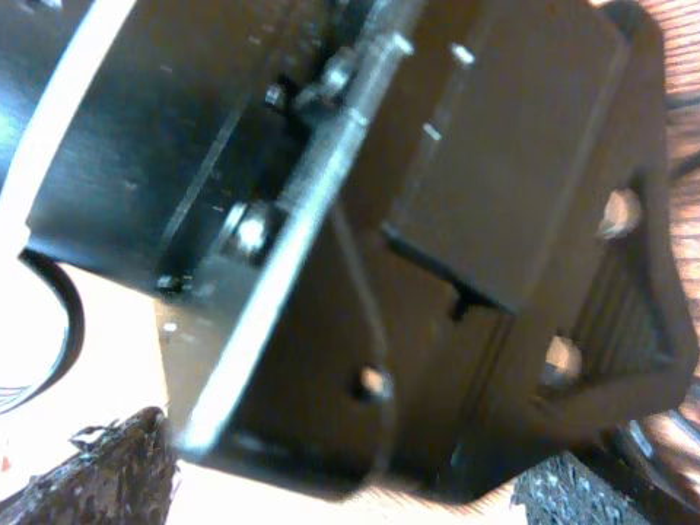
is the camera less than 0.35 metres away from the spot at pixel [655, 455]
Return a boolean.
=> True
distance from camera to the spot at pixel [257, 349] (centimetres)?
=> ~4.6 centimetres.
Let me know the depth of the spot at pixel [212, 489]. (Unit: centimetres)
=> ~41.4 centimetres.
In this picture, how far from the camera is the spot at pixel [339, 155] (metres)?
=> ~0.048 metres.
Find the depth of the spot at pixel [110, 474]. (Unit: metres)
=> ~0.072 metres.
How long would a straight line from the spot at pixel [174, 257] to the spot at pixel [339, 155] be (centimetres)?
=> ~2.7 centimetres.
